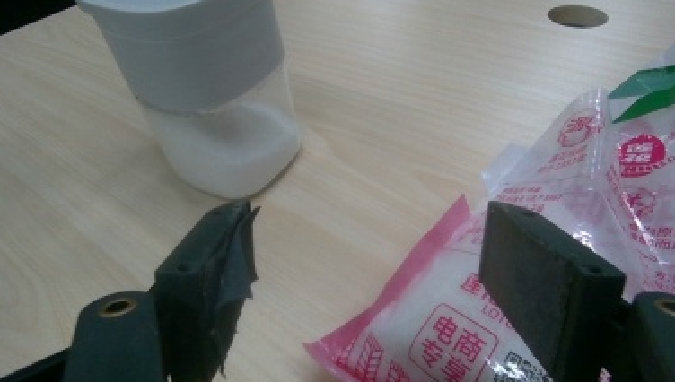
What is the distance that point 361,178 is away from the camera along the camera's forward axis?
0.24 metres

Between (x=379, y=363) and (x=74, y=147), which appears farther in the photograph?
(x=74, y=147)

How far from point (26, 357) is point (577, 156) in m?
0.26

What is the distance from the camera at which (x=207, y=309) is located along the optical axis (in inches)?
2.56

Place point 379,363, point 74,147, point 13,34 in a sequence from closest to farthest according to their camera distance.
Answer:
1. point 379,363
2. point 74,147
3. point 13,34

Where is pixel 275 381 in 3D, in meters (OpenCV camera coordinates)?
(-0.026, 0.080, 0.161)

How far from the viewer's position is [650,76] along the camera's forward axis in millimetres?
187

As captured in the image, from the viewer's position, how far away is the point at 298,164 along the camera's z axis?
0.832 ft

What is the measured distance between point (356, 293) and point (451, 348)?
0.07 metres

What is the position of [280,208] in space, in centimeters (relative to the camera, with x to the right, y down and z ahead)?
(-3.3, 1.1, 22.8)

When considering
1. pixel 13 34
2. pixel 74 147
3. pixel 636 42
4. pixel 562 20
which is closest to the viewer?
pixel 74 147

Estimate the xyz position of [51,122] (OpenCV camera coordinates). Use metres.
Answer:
(-0.234, -0.056, 0.313)

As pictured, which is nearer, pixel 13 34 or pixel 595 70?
pixel 595 70

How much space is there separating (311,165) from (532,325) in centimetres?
18.6

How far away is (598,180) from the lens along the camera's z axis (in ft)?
0.49

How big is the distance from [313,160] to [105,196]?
0.446 feet

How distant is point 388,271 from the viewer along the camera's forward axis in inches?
7.62

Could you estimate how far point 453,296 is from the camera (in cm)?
13.6

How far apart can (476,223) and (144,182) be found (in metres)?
0.21

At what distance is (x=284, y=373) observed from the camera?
163 millimetres

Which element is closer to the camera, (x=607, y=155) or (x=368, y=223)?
(x=607, y=155)

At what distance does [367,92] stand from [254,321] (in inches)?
7.65

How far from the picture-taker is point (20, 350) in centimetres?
18.0
